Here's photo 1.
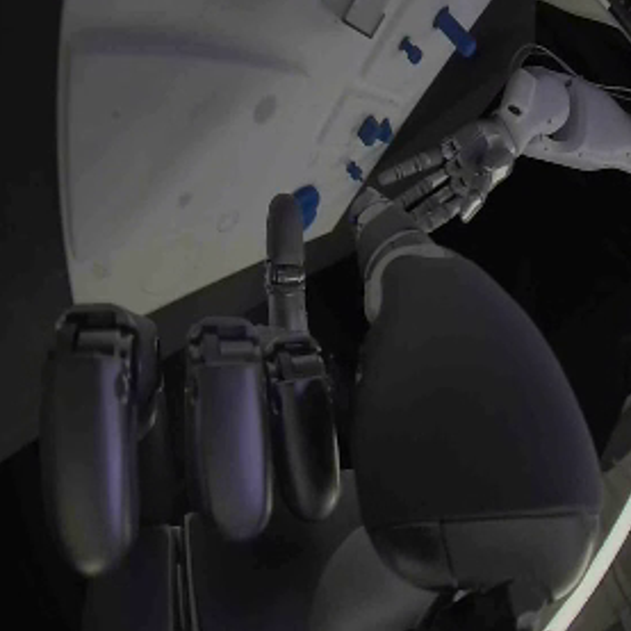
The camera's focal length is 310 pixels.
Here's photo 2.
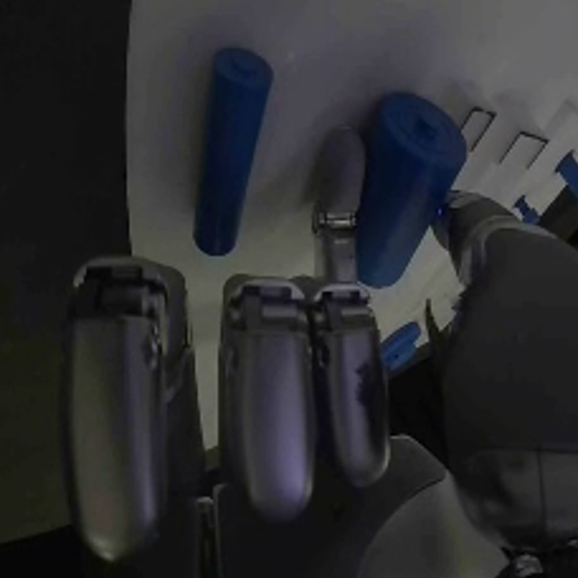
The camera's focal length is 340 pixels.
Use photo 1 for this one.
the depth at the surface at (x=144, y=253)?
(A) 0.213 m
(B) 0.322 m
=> A
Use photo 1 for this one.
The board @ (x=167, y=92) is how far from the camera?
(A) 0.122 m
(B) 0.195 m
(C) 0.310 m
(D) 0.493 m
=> A
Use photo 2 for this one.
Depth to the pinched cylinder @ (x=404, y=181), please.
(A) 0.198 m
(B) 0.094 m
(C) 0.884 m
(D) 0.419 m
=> B
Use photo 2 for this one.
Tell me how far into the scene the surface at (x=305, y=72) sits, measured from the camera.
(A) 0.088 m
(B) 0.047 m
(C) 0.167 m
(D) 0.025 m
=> A
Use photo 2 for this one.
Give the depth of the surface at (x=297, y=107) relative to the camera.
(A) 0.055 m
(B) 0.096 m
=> B
